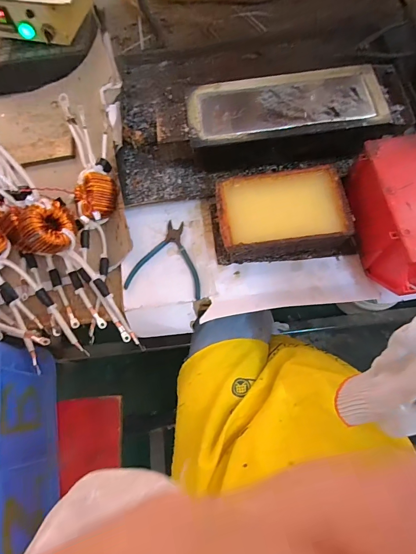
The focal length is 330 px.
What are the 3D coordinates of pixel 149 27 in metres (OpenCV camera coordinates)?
(-0.140, -0.597, 0.790)

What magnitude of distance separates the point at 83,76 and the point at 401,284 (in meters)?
0.75

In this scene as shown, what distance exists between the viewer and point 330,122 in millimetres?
554

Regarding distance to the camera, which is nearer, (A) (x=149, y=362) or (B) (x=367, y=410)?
(B) (x=367, y=410)

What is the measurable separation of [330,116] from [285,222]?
207 mm

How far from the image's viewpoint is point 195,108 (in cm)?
58.2

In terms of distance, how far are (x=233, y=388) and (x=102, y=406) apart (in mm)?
238

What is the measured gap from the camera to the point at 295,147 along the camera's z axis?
23.47 inches

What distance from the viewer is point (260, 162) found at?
2.006ft

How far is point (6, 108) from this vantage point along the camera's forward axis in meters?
0.73

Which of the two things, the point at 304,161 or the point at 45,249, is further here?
the point at 304,161

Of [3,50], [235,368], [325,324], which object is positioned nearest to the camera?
[235,368]

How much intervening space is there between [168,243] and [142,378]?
0.76 metres

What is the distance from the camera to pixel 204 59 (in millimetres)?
726

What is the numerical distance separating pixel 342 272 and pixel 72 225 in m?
0.46

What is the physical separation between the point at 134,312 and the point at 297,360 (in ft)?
0.89

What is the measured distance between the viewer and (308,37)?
2.492 ft

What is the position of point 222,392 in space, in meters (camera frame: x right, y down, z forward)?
(0.021, 0.163, 0.474)

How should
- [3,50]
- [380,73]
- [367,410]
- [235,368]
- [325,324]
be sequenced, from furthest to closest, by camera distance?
1. [325,324]
2. [3,50]
3. [380,73]
4. [235,368]
5. [367,410]

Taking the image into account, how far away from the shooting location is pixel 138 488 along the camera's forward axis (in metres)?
0.15

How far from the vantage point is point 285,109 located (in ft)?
1.87

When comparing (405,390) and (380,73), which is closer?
(405,390)

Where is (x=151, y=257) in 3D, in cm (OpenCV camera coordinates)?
(-9.8, -3.5, 57.9)
